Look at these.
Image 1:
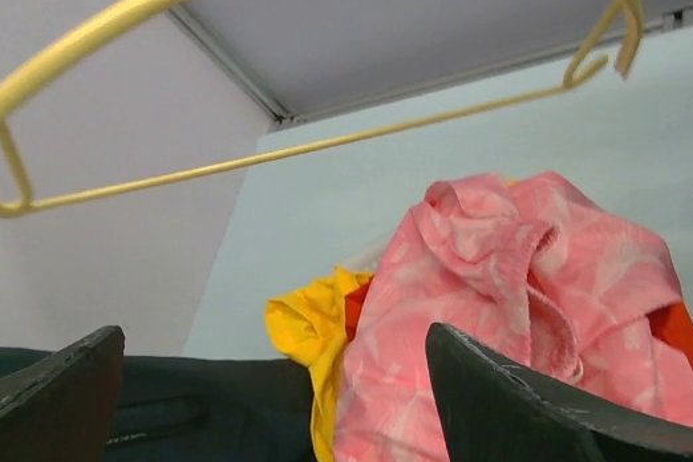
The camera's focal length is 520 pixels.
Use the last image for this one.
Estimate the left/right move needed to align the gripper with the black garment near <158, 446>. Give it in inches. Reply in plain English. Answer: 3.8 in to the left, roughly.
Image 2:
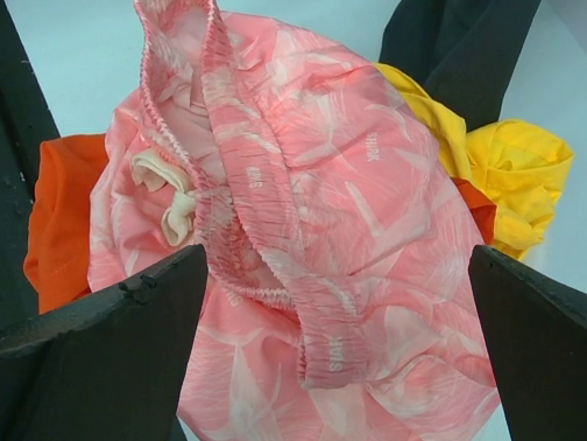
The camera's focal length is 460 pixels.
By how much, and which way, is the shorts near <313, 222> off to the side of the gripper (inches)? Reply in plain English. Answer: 0.7 in to the left to line up with the shorts near <313, 222>.
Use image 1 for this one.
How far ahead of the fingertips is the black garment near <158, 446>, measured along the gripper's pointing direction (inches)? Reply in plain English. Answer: Estimated 2.9 in.
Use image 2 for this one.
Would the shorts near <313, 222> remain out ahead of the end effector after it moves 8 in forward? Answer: nope
